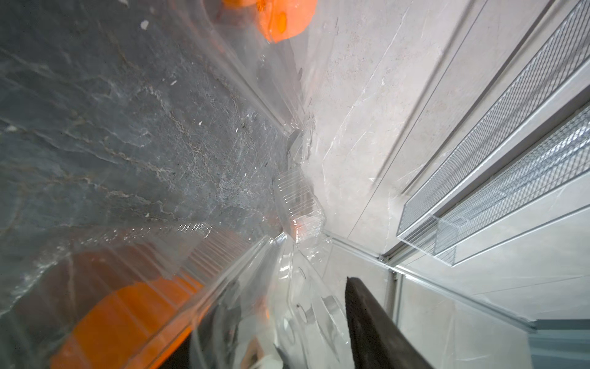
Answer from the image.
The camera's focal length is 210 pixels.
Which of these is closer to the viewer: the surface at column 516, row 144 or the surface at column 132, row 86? the surface at column 132, row 86
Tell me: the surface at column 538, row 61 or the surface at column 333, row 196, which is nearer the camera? the surface at column 538, row 61
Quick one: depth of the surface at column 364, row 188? 23.7 inches
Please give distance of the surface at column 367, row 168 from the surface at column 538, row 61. 12.6 inches
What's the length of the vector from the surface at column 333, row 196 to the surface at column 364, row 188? 4.8 inches
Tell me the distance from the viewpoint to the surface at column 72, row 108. 3.8 inches
